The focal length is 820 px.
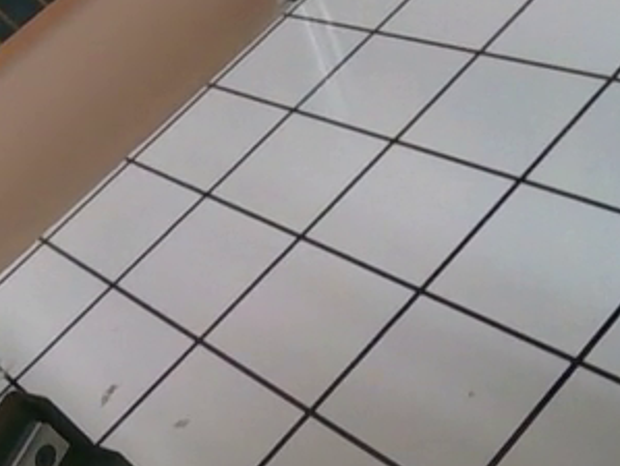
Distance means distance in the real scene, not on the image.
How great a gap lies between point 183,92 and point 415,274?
32.2 cm

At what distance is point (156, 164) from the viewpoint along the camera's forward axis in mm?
671

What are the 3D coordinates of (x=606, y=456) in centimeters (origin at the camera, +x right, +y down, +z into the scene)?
(13.8, 10.6, 39.8)

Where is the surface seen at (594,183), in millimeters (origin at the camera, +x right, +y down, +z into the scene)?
(165, -27, 521)

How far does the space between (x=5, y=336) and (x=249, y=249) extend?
19.5 centimetres

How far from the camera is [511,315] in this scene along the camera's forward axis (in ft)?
1.54

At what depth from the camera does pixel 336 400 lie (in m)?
0.46

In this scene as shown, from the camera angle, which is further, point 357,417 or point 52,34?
point 52,34

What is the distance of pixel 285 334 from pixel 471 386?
0.12 metres

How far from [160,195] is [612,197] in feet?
1.04

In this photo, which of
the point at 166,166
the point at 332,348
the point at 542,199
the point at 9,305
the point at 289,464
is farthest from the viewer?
the point at 166,166

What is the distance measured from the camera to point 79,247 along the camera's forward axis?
628 mm

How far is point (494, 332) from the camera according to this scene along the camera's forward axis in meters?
0.46

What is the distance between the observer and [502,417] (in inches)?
16.80

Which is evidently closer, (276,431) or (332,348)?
(276,431)

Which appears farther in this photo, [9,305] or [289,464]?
[9,305]

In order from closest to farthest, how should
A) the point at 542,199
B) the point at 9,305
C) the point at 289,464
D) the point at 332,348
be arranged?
1. the point at 289,464
2. the point at 332,348
3. the point at 542,199
4. the point at 9,305

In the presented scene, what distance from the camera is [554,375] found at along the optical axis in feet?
1.43

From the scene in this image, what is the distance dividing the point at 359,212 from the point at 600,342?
7.14 inches

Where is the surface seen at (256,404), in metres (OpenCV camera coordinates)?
(-0.031, 0.101, 0.473)

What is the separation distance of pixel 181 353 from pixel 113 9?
0.35 m

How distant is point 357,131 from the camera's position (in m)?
0.62

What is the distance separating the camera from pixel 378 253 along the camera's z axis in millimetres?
531
